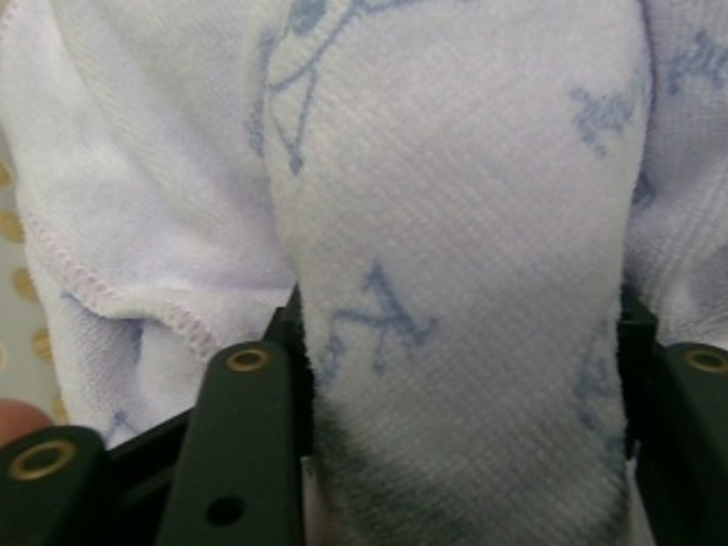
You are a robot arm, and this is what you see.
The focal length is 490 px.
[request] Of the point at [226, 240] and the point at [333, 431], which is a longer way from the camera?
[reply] The point at [226, 240]
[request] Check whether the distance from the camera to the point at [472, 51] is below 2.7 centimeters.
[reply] No
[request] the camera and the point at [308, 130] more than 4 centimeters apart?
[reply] Yes
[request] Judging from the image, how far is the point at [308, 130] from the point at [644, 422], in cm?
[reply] Approx. 6.6 centimeters
